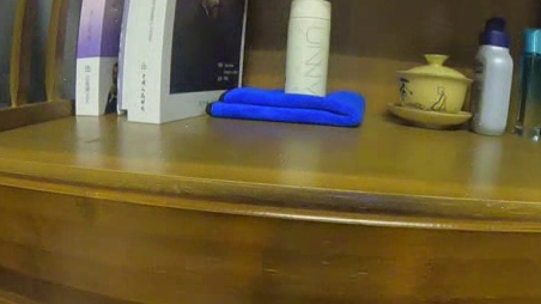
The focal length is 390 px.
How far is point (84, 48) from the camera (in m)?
0.31
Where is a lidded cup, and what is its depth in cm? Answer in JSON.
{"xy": [432, 90], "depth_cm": 35.0}
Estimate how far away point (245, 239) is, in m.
0.15
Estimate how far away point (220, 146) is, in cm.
21.9
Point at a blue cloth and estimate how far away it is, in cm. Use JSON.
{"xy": [289, 107], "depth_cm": 34.0}
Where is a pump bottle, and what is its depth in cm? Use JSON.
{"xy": [308, 30], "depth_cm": 36.0}
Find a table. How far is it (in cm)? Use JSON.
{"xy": [301, 172], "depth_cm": 17.3}
